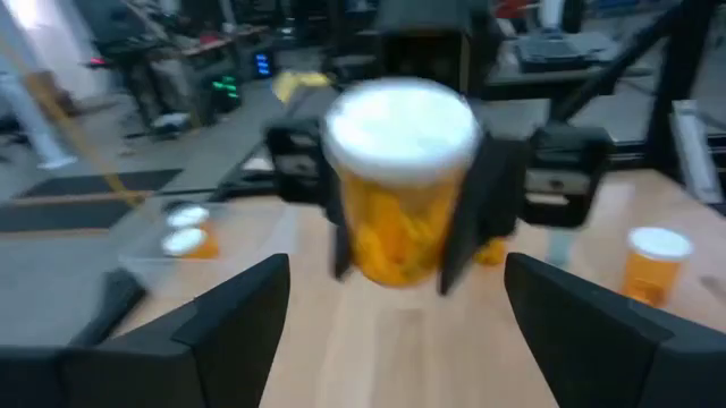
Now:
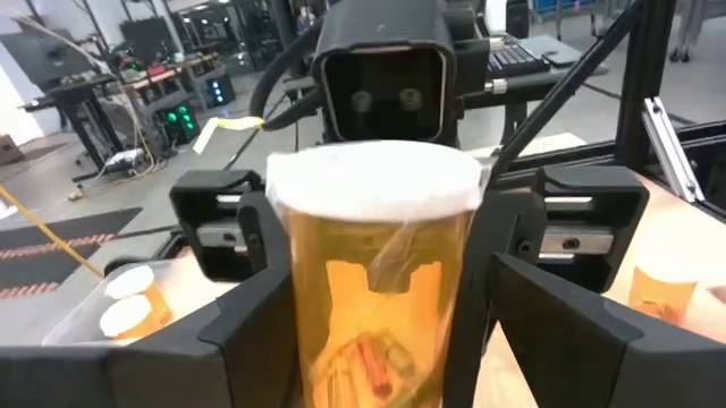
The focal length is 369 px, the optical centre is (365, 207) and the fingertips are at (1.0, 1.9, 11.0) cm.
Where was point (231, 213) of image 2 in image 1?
[303, 149]
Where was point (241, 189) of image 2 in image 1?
[312, 131]
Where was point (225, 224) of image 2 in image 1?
[298, 158]
